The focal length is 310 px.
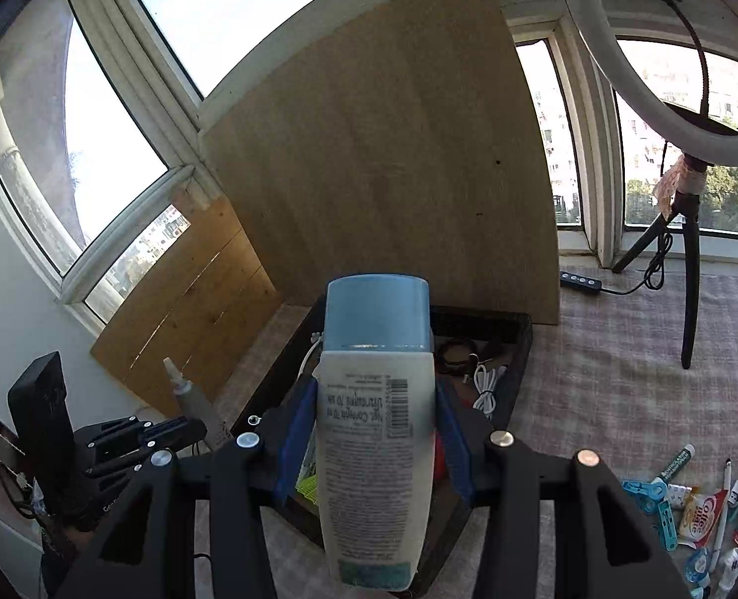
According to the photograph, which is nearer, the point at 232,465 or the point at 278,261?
the point at 232,465

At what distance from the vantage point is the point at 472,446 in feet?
0.245

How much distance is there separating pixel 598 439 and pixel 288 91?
1.810 feet

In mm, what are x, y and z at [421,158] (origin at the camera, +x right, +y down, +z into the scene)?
(57, -155, 307)

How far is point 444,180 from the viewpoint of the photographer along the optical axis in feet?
1.013

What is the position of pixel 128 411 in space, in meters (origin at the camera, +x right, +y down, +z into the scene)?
(-0.496, 0.228, 0.452)

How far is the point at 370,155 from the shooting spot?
337 mm

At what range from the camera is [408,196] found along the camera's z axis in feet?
1.134

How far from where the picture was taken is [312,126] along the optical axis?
1.148ft

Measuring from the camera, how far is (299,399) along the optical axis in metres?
0.099

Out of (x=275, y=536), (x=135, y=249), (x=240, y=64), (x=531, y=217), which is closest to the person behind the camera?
(x=531, y=217)

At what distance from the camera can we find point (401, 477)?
0.309ft

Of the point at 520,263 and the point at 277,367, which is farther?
the point at 277,367

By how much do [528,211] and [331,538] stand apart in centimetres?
31.7

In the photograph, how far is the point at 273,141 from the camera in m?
0.400

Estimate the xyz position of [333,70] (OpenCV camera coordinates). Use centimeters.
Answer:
(-4.2, -26.8, 28.3)

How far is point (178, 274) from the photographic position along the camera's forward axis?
21.31 inches

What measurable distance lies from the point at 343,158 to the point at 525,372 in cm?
34.4

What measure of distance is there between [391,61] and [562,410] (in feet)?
1.348

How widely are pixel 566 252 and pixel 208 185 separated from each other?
730mm

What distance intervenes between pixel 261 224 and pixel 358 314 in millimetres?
500

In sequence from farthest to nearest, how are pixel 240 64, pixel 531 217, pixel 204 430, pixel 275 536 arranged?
1. pixel 240 64
2. pixel 275 536
3. pixel 531 217
4. pixel 204 430

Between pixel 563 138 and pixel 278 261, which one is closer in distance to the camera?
pixel 563 138
